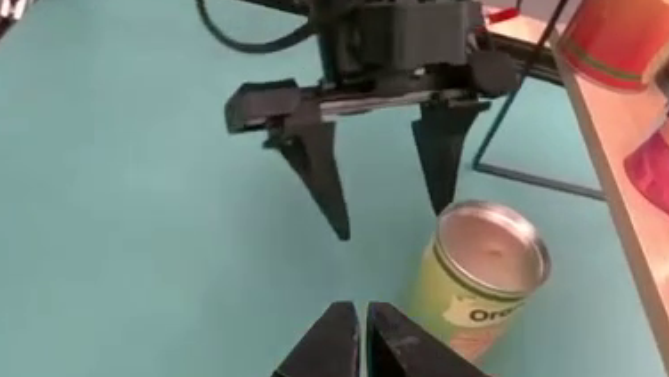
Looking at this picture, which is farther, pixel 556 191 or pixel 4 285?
pixel 556 191

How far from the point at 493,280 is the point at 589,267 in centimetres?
21.1

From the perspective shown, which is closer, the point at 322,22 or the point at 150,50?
the point at 322,22

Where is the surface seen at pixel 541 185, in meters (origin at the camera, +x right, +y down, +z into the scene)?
(0.190, -0.002, 0.540)

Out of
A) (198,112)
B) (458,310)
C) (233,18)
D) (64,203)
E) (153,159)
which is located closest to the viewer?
(458,310)

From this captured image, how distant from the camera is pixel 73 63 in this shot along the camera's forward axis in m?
0.509

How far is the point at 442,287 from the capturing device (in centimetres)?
32.0

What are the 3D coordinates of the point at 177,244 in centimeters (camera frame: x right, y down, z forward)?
(-10.7, 3.8, 39.1)

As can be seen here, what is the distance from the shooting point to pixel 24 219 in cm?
37.6

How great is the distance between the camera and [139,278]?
364 mm

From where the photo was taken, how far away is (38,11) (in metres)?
0.555

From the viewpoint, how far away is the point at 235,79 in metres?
0.550

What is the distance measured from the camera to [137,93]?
19.66 inches

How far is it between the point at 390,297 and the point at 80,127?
0.895ft

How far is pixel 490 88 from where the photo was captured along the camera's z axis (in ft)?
1.181

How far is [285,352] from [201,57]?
32.3 cm

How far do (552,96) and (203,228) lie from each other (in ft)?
1.478

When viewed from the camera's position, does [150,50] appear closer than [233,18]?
Yes

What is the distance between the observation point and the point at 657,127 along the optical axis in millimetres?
301

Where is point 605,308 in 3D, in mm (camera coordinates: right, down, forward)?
(209, 93, 444)

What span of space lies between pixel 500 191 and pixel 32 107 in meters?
0.396

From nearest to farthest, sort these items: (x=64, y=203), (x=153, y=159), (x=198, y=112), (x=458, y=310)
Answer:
(x=458, y=310)
(x=64, y=203)
(x=153, y=159)
(x=198, y=112)

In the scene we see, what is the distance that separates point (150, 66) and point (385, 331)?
19.41 inches
